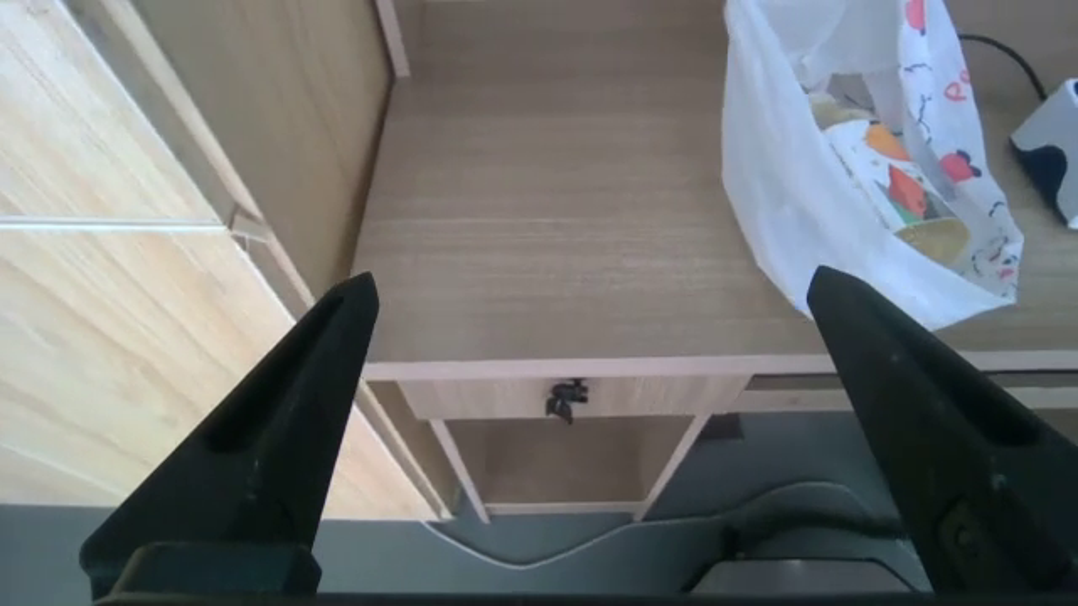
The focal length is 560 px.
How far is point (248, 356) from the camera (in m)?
0.453
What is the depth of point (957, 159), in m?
0.427
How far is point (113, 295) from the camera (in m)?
0.382
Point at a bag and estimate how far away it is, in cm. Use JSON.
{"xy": [869, 51], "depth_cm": 48.9}
